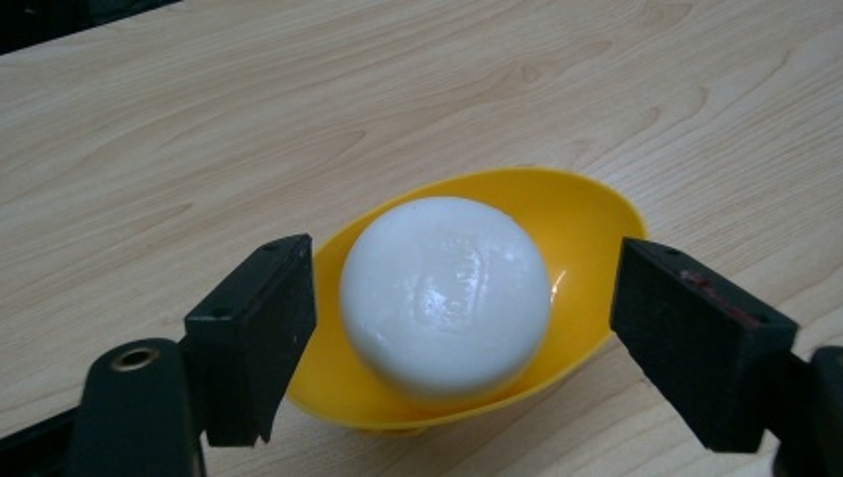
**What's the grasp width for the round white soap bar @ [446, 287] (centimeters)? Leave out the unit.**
6.1

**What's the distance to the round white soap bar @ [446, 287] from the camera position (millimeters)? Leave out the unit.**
125

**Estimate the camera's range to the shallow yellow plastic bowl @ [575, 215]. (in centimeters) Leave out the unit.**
15.7

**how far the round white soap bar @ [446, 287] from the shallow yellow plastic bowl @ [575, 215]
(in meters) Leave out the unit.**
0.062

